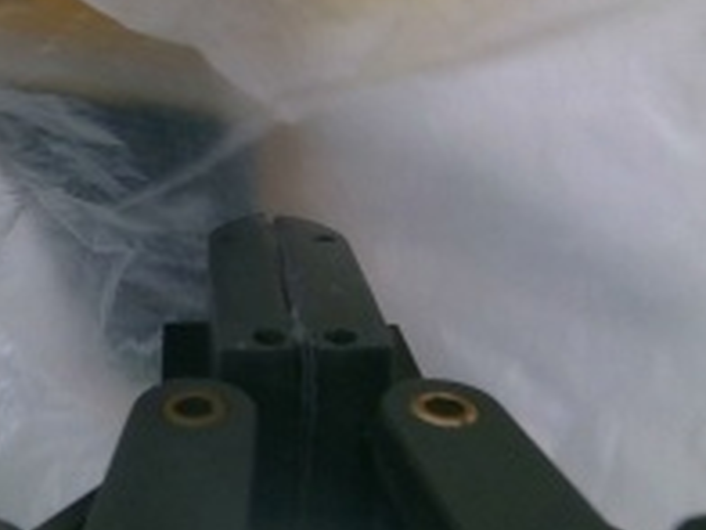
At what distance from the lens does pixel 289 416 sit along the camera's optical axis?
79 millimetres

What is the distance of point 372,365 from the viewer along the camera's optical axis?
0.263 feet

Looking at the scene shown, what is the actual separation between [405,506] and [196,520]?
0.018m

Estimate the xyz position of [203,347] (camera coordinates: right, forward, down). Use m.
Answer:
(-0.016, 0.084, 0.009)

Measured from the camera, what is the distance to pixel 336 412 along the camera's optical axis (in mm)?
79

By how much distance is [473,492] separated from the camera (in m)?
0.062

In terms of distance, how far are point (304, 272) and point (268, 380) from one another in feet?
0.059

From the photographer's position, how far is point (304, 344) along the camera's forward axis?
0.078 metres

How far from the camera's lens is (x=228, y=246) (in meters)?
0.097

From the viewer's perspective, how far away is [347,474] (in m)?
0.080

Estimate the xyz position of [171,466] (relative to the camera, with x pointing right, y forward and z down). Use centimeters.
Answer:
(-1.4, 6.0, 1.6)

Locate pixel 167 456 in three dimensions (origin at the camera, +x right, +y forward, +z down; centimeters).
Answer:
(-1.5, 6.2, 1.5)

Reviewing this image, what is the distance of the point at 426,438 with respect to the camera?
0.221 ft

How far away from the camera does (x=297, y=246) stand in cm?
9.8

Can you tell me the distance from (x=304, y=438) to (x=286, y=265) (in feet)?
0.074
